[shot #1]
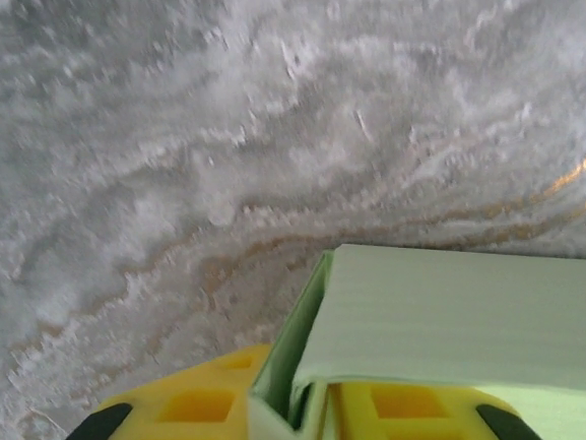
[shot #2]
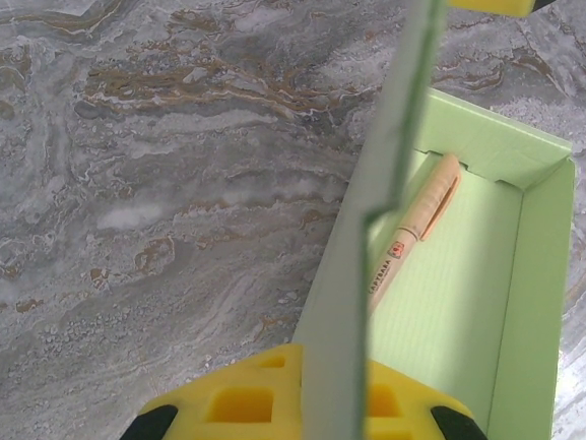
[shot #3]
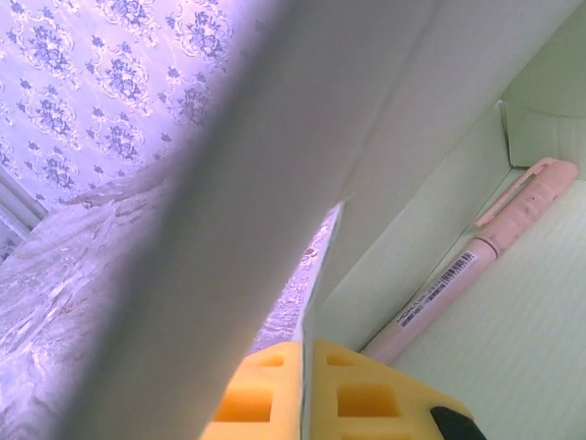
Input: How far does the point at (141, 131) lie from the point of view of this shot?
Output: 20.0 in from the camera.
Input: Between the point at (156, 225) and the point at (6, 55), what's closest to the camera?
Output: The point at (156, 225) sits closer.
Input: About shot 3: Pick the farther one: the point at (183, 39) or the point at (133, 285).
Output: The point at (183, 39) is further away.
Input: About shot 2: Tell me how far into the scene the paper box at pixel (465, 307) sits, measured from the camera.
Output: Somewhere near 8.2 in.
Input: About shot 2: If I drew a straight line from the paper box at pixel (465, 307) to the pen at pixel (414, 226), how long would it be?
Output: Just about 2.0 in.
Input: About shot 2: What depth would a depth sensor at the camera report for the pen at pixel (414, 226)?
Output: Depth: 8.2 in.
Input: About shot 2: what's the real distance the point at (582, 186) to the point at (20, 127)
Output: It comes to 13.6 in.
